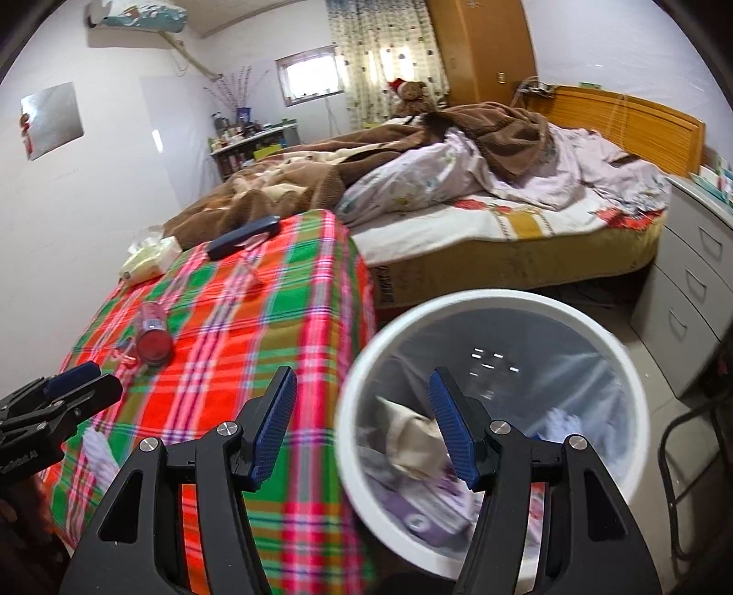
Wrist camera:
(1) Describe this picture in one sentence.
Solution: A robot's grippers are in a bedroom, in front of a table with a plaid cloth and a lined trash bin, with a messy bed and a grey chest of drawers behind them.
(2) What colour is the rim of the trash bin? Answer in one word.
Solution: White
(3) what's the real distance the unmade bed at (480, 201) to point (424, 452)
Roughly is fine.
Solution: 29in
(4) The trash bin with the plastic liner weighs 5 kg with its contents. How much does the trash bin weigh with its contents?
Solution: 5 kg
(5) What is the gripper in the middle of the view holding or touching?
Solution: It doesn't appear to be holding anything.
